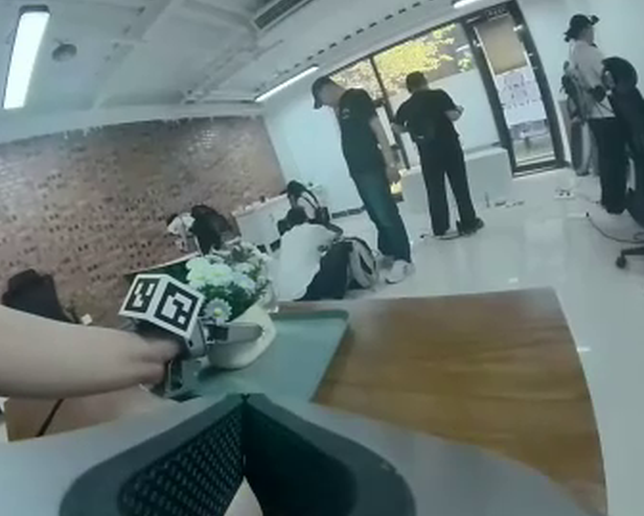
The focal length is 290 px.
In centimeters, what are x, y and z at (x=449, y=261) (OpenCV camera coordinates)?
(107.4, 3.3, 245.7)

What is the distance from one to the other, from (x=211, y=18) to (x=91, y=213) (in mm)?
2521

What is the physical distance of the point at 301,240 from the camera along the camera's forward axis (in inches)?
85.84

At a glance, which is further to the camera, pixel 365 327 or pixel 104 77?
pixel 104 77

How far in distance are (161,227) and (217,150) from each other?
1.796 m

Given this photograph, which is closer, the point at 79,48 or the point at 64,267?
the point at 79,48

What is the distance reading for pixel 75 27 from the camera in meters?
1.459

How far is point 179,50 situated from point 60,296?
3.104m

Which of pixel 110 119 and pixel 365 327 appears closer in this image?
pixel 365 327

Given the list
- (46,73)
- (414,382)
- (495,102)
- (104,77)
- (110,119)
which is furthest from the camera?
(495,102)

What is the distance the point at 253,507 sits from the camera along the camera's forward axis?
0.218m

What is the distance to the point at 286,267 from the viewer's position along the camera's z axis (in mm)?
2143

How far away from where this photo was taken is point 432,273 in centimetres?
236.2

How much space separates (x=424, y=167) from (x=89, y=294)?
376.1 cm

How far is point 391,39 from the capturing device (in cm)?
425.3

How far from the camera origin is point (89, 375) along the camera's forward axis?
0.237 m

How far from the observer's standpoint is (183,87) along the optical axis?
11.667 feet

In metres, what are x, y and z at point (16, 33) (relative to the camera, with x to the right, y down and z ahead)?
(-1.711, -1.398, 0.825)

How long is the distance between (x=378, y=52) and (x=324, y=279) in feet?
14.930

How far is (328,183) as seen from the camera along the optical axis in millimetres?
5667

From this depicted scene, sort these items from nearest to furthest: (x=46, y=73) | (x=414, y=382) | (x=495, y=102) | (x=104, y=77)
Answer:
(x=414, y=382)
(x=46, y=73)
(x=104, y=77)
(x=495, y=102)

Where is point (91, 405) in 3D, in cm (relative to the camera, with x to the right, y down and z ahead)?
(-40.8, 28.3, 38.8)

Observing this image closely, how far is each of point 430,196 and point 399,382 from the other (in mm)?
2951
